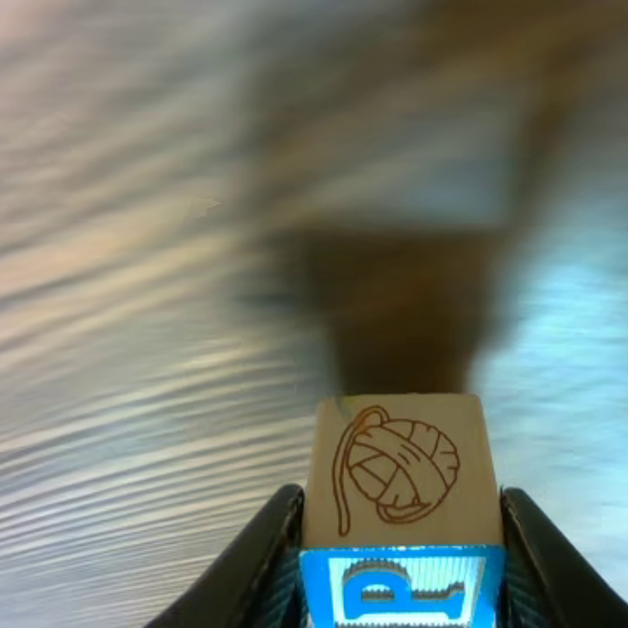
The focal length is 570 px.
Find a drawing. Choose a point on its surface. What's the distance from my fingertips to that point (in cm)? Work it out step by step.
Where the fingertips would meet: pixel (400, 519), depth: about 9.5 cm
Drawing: pixel (396, 459), depth: about 9.2 cm
Ahead = object depth - fingertip depth = 9.2 - 9.5 = -0.3 cm
Right of the fingertips: about -0.1 cm
Down from the fingertips: about -1.1 cm
Total distance = sqrt(ahead^2 + right^2 + down^2) = sqrt((-0.3)^2 + (-0.1)^2 + (-1.1)^2) = 1.1 cm
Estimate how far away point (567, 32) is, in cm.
7.4
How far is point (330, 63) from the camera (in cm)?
8.0
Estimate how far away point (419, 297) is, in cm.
10.3
